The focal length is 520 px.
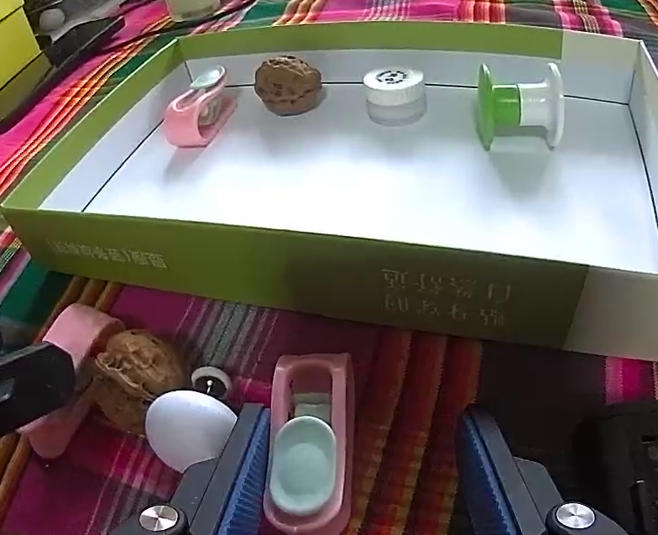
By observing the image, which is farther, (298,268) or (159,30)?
(159,30)

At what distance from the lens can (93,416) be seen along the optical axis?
0.148 metres

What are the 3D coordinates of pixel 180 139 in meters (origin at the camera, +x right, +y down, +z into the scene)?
(-0.071, -0.060, 0.233)

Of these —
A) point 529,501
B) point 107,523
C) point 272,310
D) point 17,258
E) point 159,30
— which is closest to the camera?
point 529,501

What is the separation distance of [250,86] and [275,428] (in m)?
0.211

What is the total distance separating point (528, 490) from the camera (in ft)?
0.266

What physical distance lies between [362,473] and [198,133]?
0.554 ft

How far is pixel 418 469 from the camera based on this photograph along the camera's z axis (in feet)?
0.397

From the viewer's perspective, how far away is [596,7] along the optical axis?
11.81 inches

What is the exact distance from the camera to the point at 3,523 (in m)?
0.126

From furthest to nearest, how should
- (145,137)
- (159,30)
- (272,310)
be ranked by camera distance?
1. (159,30)
2. (145,137)
3. (272,310)

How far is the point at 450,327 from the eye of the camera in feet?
0.461

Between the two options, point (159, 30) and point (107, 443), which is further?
point (159, 30)

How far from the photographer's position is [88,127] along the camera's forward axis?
21.5 centimetres

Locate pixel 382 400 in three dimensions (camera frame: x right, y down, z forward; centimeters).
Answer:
(1.4, 3.6, 13.6)

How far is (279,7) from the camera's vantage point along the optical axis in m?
0.361

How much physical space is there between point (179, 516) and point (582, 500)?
0.092 m

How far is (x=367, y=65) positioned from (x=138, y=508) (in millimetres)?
215

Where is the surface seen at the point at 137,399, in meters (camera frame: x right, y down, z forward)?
(-0.053, 0.035, 0.131)

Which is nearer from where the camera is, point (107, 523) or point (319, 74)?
point (107, 523)

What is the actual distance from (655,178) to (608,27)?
16.8cm

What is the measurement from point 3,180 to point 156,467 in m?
0.236

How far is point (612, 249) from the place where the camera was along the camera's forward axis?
15.3 centimetres
